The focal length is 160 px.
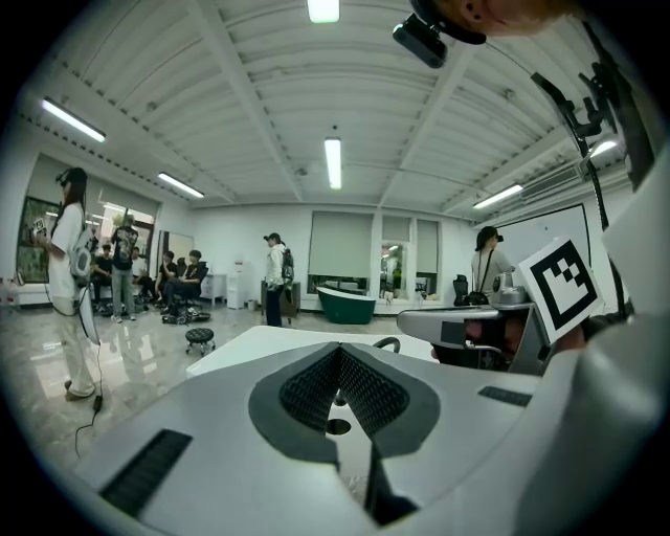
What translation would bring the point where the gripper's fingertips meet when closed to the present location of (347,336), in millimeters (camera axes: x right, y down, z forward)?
(66, 489, 1037)

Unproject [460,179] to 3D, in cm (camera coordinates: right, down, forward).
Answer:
(235.0, -165.1, 236.6)

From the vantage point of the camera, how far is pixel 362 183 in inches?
121.78

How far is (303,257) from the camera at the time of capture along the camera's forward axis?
3866mm

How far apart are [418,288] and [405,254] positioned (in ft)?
3.110

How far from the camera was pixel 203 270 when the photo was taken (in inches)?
110.06

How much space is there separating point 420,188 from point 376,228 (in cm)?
137.6

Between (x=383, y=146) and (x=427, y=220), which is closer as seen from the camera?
(x=383, y=146)

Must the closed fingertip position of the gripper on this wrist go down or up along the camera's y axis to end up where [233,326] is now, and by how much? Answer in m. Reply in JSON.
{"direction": "down", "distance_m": 0.985}

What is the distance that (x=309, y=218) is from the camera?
12.752 feet

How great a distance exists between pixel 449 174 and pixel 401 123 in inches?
59.07

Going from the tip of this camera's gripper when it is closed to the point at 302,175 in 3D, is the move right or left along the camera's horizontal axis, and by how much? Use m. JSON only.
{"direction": "left", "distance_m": 0.559}

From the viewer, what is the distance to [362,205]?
3.862 metres

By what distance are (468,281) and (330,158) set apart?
4584mm

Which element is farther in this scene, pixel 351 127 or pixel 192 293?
pixel 192 293

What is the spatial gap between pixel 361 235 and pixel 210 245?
13.785ft

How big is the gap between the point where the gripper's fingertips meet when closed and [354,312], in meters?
3.092

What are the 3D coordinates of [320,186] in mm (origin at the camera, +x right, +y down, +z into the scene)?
(-365, -1755, 3307)

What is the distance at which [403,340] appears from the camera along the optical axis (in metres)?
1.088

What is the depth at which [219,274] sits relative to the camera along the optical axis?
137.77 inches

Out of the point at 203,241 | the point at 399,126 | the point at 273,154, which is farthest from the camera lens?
the point at 203,241

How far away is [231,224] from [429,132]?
15.533 ft

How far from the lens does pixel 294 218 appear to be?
12.732ft

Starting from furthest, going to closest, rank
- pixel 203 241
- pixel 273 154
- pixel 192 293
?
pixel 203 241, pixel 192 293, pixel 273 154

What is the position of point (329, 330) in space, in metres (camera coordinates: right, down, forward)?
(-0.144, 1.164, 2.724)

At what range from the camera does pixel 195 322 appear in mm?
2077

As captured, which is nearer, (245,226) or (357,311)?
(357,311)
